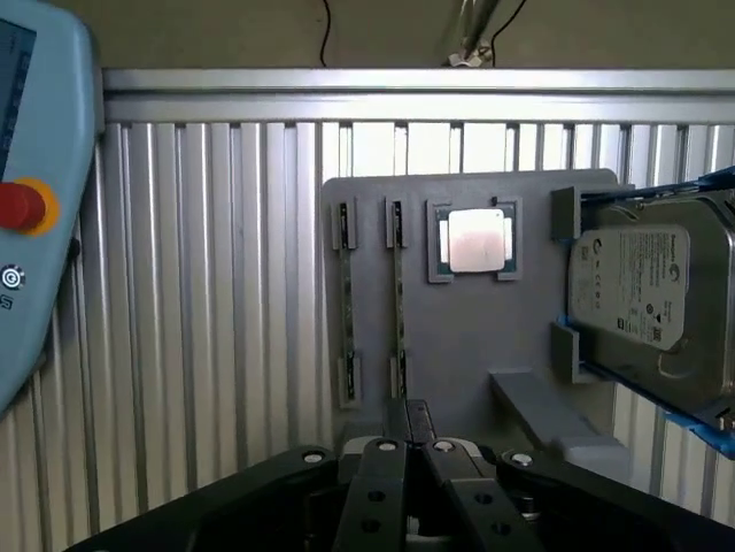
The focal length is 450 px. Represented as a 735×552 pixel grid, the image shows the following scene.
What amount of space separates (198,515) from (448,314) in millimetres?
260

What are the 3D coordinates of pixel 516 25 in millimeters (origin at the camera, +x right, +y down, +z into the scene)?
(370, -631, 1108)

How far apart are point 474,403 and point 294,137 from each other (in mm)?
234

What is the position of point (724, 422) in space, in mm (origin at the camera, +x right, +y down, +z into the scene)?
(147, 58, 184)

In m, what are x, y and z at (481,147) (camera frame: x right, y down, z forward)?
(0.082, -0.095, 0.321)

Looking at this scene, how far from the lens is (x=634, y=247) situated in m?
0.23

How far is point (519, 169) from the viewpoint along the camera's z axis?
1.056ft

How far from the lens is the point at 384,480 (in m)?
0.09

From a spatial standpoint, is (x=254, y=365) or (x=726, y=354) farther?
(x=254, y=365)

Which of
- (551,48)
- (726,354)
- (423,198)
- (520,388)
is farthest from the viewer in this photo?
(551,48)

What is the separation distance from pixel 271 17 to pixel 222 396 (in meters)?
1.10

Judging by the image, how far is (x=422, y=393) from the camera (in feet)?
1.08

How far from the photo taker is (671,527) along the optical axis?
77 mm

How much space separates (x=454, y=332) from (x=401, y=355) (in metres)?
0.04

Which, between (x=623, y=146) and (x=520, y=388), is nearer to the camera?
(x=520, y=388)

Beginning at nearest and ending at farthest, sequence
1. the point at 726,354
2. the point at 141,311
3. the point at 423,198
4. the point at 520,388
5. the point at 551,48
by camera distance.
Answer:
the point at 726,354 < the point at 520,388 < the point at 423,198 < the point at 141,311 < the point at 551,48

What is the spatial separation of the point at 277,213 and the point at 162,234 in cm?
8.7

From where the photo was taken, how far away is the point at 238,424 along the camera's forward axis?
345mm

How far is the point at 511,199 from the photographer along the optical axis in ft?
1.00

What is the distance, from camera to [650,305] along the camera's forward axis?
224mm

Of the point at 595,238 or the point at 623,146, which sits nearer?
the point at 595,238

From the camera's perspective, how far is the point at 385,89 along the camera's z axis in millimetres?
318

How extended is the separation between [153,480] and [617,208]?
37.8cm
